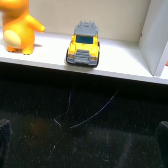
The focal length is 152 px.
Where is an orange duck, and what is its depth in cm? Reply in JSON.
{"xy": [16, 25], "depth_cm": 29.8}
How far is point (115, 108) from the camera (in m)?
0.343
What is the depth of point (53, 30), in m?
0.463
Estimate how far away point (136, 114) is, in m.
0.332
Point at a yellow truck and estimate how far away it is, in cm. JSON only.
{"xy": [84, 44], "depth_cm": 27.6}
